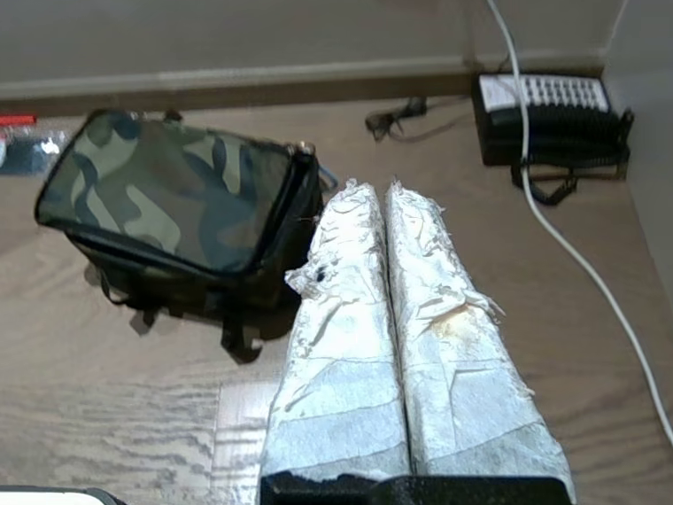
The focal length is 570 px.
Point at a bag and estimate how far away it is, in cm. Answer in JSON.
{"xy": [181, 202], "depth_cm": 69.9}
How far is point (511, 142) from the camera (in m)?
0.865
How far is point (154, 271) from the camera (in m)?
0.699
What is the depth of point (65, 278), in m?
0.851
